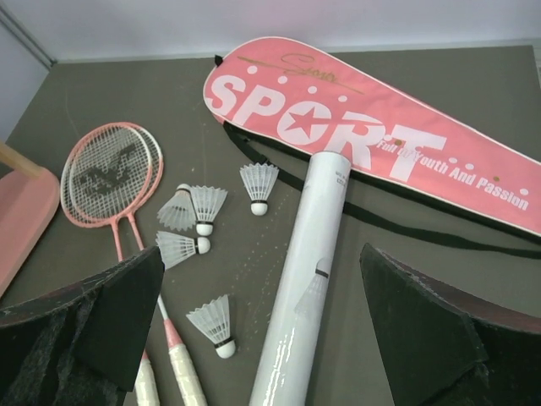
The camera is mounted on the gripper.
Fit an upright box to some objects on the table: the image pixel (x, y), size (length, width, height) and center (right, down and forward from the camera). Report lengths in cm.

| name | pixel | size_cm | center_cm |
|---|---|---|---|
| white shuttlecock | [212, 319] | [7.1, 5.5, 4.8] | [-6.8, 17.5, 45.9] |
| white shuttlecock | [259, 179] | [7.7, 5.7, 4.7] | [-2.4, -2.2, 55.1] |
| white shuttlecock | [207, 201] | [7.6, 5.6, 4.6] | [-11.1, 1.1, 55.4] |
| white shuttlecock | [178, 214] | [7.8, 5.5, 4.6] | [-14.7, 0.7, 56.5] |

